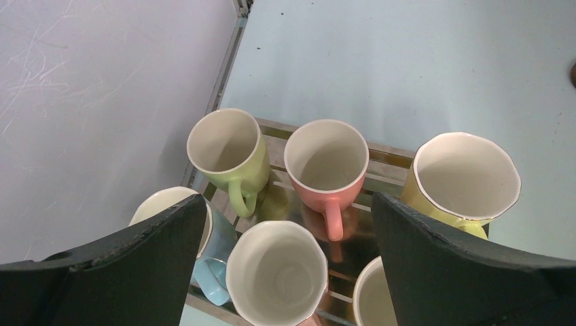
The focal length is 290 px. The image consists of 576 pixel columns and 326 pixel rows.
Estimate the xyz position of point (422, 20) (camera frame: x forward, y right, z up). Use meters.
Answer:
(0.486, 0.221, 0.239)

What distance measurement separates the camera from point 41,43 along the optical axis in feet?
0.830

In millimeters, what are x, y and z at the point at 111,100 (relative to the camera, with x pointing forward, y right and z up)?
(329, -203, 71)

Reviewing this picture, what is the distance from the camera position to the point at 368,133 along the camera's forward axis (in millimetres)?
405

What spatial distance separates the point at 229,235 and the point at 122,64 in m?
0.237

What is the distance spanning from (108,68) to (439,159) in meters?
0.365

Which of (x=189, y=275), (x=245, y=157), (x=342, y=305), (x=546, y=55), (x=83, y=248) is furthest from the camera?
(x=546, y=55)

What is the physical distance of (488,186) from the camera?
0.856 feet

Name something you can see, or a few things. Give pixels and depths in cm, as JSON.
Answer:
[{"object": "blue cup", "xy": [212, 275], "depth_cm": 24.8}, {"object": "yellow cup", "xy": [465, 178], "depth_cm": 28.7}, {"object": "light green cup", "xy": [227, 146], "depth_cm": 36.9}, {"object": "sixth cup", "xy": [373, 299], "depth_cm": 31.1}, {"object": "salmon cup", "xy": [326, 159], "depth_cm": 36.0}]

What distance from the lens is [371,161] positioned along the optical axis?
38.5 cm

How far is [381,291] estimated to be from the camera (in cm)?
31.4

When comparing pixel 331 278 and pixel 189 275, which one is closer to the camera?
pixel 189 275

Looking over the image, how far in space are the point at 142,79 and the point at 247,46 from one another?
21.4 cm

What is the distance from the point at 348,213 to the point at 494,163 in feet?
0.531

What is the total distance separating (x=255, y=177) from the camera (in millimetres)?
326

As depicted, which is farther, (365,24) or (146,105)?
(365,24)

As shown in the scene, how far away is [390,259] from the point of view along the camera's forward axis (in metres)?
0.122

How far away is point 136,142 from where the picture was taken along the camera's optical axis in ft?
1.220
